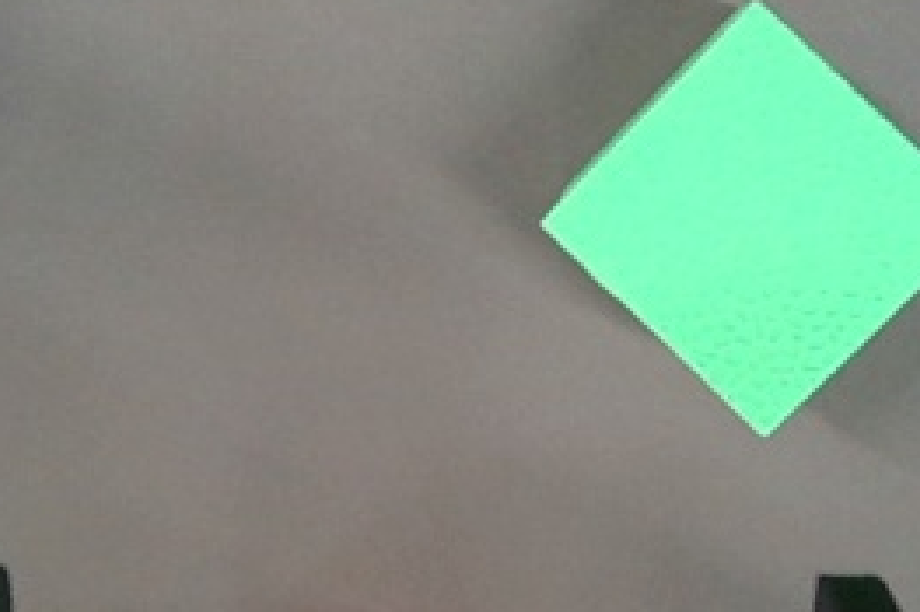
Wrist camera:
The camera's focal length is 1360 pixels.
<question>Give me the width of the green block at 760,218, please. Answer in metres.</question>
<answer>0.060</answer>
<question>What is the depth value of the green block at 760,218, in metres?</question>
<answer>0.257</answer>
